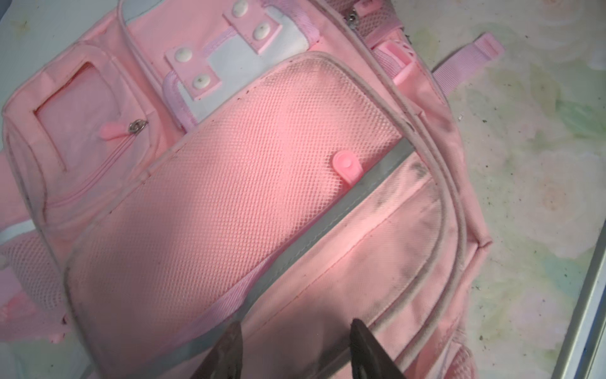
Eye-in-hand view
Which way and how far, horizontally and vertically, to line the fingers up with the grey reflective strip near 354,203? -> The move is 1.2 in to the right and 1.6 in up.
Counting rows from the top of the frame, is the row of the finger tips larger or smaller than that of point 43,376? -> The row number is smaller for the finger tips.
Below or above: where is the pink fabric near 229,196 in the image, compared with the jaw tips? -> In the image, the pink fabric near 229,196 is above the jaw tips.
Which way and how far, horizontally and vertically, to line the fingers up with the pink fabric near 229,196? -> The move is 1.5 in to the left and 1.4 in up.
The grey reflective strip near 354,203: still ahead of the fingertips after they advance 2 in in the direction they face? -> no
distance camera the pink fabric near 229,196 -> Its depth is about 4.9 in.
